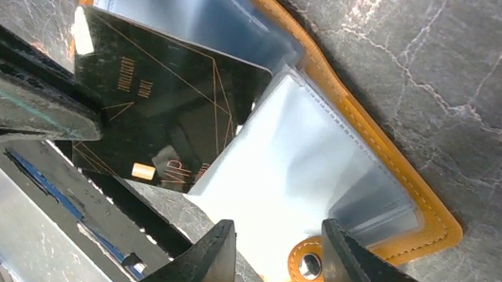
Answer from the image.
Operator: To stop the sleeve seen at (300, 159) from being pushed sideways into the black credit card seen at (167, 107), which side of the sleeve seen at (300, 159) should a stopper go on, left or right, as the camera sees it?
Robot: left
Operator: If one person said the black credit card seen at (167, 107) is left of the sleeve seen at (300, 159) and another said the sleeve seen at (300, 159) is left of the black credit card seen at (167, 107), which claim would be wrong, the second claim or the first claim?
Robot: the second claim
